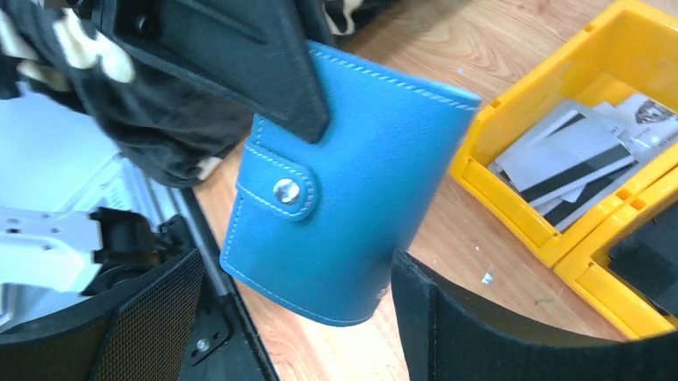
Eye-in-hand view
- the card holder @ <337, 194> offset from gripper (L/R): 15 millimeters to the right
